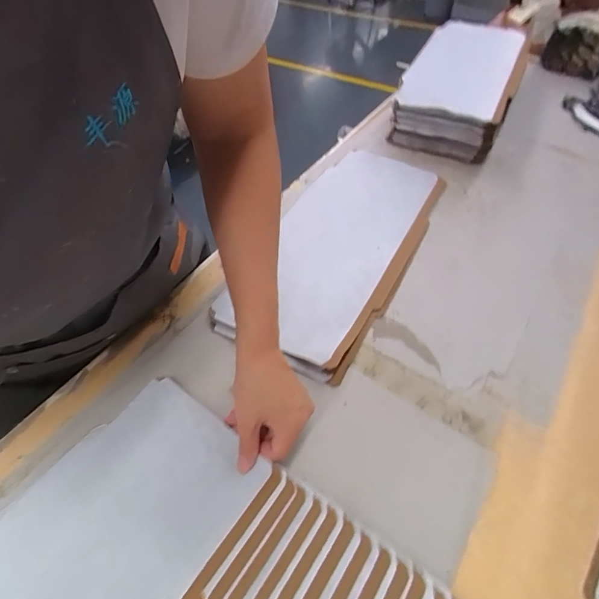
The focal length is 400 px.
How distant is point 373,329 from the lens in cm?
48.9

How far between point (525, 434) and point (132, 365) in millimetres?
435

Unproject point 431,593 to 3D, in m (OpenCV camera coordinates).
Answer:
(0.106, 0.237, 0.320)

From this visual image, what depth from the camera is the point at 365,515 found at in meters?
0.356

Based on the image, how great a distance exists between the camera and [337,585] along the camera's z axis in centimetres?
32.8

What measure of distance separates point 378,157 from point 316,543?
0.585 meters

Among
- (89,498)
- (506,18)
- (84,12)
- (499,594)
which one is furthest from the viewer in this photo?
(506,18)

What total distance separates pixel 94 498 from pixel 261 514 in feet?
0.520

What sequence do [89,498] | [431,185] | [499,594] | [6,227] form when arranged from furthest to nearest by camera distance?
[431,185], [89,498], [499,594], [6,227]

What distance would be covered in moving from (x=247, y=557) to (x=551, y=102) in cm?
96.8

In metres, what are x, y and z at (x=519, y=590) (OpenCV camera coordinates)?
(0.185, 0.244, 0.333)

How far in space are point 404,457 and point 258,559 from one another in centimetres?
16.2

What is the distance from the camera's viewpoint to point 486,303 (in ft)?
1.697

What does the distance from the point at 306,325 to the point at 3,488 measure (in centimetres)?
34.2

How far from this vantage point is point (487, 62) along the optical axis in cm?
75.1

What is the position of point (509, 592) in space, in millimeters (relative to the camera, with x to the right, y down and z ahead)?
(176, 246, 333)

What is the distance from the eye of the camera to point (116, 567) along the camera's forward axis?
0.339m

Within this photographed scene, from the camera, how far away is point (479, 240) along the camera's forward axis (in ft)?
1.935

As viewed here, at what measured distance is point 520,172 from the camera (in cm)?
70.9

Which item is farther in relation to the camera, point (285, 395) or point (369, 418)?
point (369, 418)

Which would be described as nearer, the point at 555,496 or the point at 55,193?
the point at 55,193

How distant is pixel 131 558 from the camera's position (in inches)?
13.51

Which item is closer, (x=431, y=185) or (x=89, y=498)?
(x=89, y=498)
